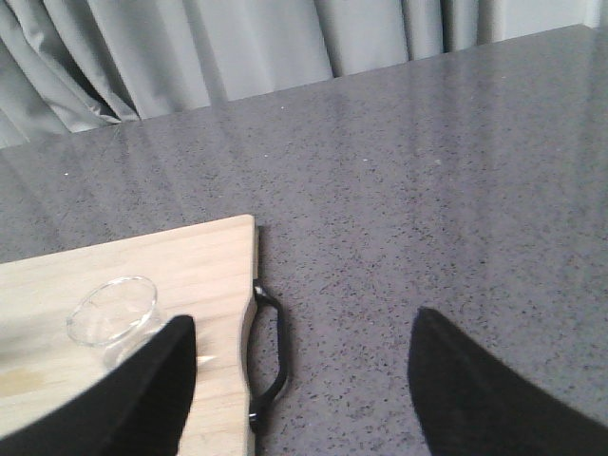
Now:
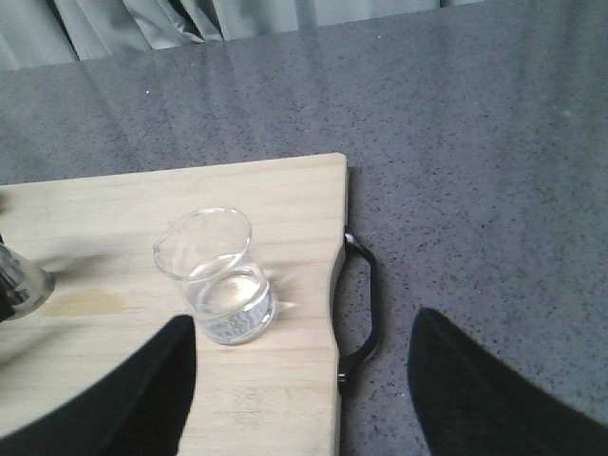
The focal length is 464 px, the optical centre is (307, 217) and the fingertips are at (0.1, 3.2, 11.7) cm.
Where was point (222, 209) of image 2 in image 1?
[129, 278]
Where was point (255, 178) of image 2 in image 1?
[170, 245]
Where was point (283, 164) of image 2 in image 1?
[196, 230]
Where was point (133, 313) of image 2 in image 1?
[56, 387]
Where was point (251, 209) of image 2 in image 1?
[167, 275]
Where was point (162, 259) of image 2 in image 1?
[76, 331]
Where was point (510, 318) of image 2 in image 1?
[397, 343]
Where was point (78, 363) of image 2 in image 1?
out of view
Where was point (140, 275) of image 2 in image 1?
[61, 351]
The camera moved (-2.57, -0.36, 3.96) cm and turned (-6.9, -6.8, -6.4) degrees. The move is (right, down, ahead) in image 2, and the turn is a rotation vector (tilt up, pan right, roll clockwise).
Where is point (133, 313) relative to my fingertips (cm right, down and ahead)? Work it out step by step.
Same point in image 1: (56, 387)
Lens distortion: small, but the parallax is too slight for a reliable depth
Depth ≈ 28.2 cm
Right of the camera ≈ -10.5 cm
Down from the camera ≈ 5.7 cm
Offset = (right, down, depth) - fingertips = (-10.5, 5.7, 28.2) - (0.1, 3.2, 11.7) = (-10.6, 2.5, 16.5) cm
Between the fingers? no
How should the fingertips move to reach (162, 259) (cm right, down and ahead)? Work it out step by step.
Same point in image 1: (76, 331)
Lens distortion: small, but the parallax is too slight for a reliable depth
Depth ≈ 22.7 cm
Right of the camera = (x - centre x) × depth / focal length = (162 - 307) × 22.7 / 464 = -7.1 cm
Down from the camera = (y - centre y) × depth / focal length = (259 - 217) × 22.7 / 464 = 2.1 cm
Offset = (right, down, depth) - fingertips = (-7.1, 2.1, 22.7) - (0.1, 3.2, 11.7) = (-7.2, -1.1, 11.0) cm
Between the fingers? no
